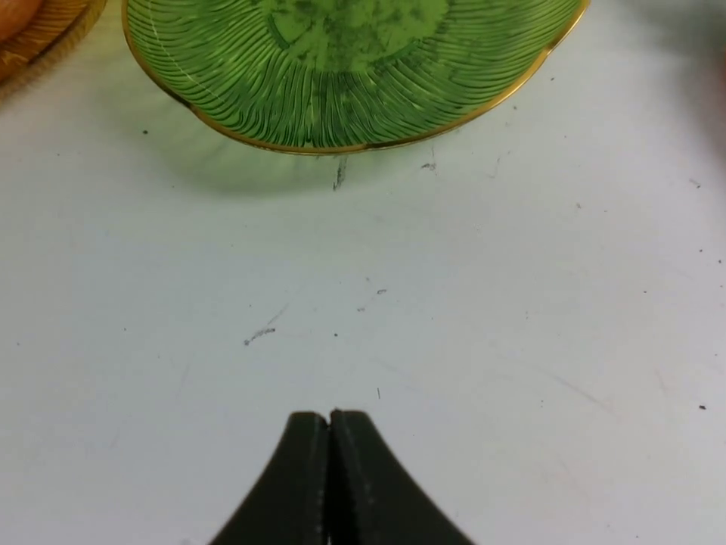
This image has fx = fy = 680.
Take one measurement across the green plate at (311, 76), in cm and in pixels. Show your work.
Actual size ≈ 18.6 cm
Opposite edges: (151, 77), (528, 77)
Apparent size = 528 − 151 = 377 px
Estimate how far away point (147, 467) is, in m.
0.329
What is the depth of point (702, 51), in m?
0.343
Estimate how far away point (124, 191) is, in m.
0.381
